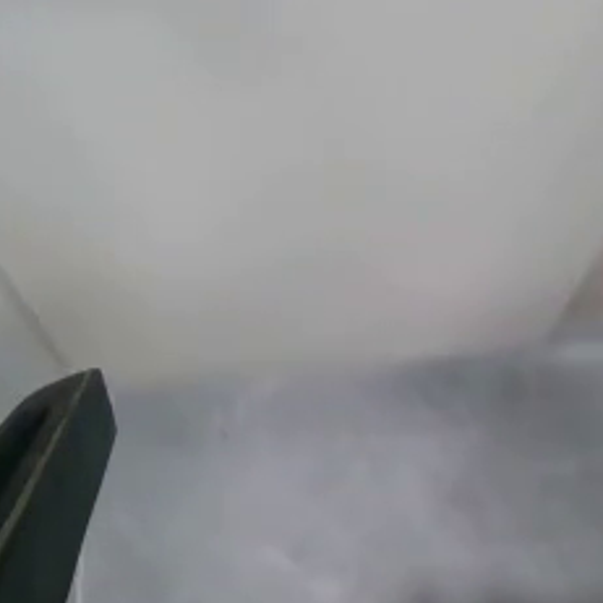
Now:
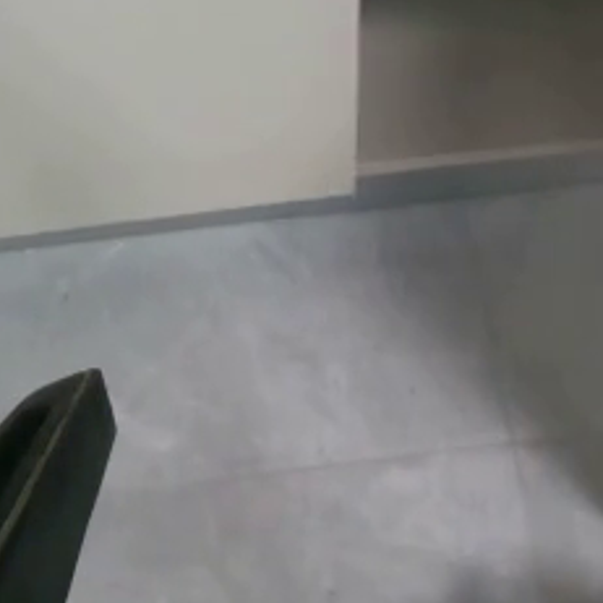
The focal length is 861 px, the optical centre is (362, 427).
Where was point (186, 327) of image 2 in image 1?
[347, 472]
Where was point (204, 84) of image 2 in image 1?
[460, 275]
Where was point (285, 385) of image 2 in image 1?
[451, 535]
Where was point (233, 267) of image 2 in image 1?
[393, 408]
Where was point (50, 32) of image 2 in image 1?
[337, 237]
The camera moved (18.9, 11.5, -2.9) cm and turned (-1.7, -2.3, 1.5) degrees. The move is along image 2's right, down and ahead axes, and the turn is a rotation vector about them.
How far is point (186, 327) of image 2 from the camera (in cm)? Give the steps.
In image 1: (347, 472)
Lens distortion: small
Without the rotation = (347, 472) rotated by (1.7, 2.3, -1.5) degrees = (382, 446)
Shift in x = 382 − 186 = 196 px
Pixels from centre = 382 − 362 = 20 px
Depth = (focal length × move right − pixels from centre × move ahead) ÷ shift = (861 × 18.9 − 20 × (-2.9)) ÷ 196 = (16272.9 − (-58)) ÷ 196 = 16330.9 ÷ 196 = 83.3 cm
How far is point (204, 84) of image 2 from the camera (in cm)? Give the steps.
In image 1: (460, 275)
Lens distortion: small
Without the rotation = (460, 275) rotated by (1.7, 2.3, -1.5) degrees = (491, 245)
Shift in x = 491 − 204 = 287 px
Pixels from centre = 491 − 362 = 129 px
Depth = (focal length × move right − pixels from centre × move ahead) ÷ shift = (861 × 18.9 − 129 × (-2.9)) ÷ 287 = (16272.9 − (-374.1)) ÷ 287 = 16647 ÷ 287 = 58.0 cm
